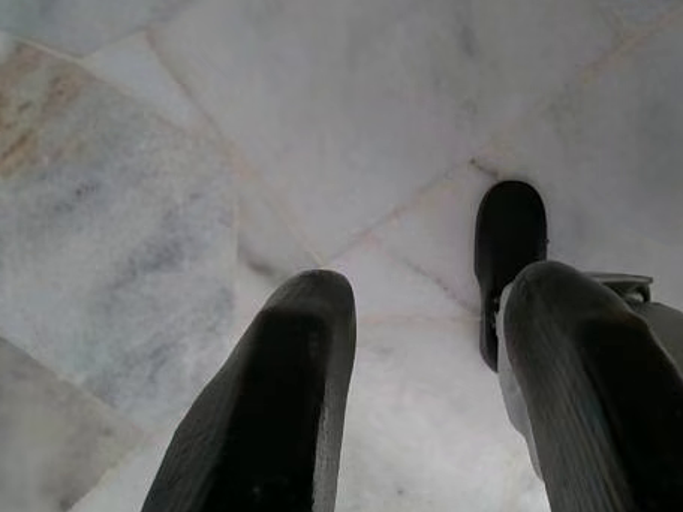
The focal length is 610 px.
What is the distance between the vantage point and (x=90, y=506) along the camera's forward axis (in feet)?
2.47

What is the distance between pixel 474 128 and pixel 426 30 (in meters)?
0.11

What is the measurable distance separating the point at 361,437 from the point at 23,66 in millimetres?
570

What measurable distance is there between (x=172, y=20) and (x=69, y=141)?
18.2cm

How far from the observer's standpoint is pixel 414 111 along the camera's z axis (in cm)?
63.8

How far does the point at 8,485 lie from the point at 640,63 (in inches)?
34.40

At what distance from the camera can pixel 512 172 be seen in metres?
0.63

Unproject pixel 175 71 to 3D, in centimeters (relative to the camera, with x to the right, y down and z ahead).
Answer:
(-18.2, -20.3, 67.8)

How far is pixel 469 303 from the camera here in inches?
25.55

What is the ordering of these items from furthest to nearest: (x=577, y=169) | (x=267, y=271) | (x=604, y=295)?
(x=267, y=271)
(x=577, y=169)
(x=604, y=295)

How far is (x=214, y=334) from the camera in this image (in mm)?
702

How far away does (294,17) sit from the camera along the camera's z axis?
650 millimetres

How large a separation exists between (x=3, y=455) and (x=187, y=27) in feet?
1.83

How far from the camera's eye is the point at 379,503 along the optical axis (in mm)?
691

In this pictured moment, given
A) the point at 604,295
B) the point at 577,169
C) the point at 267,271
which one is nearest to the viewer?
the point at 604,295

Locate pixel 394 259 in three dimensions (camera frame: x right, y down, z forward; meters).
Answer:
(0.057, 0.004, 0.659)

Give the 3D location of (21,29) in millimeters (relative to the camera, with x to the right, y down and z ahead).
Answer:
(-360, -256, 705)

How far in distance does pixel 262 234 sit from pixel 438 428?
291 mm

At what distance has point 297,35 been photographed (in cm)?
65.1

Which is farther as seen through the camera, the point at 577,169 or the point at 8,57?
the point at 8,57

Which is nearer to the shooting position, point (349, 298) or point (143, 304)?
point (349, 298)

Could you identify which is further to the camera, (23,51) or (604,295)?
(23,51)

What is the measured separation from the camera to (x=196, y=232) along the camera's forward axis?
27.31 inches
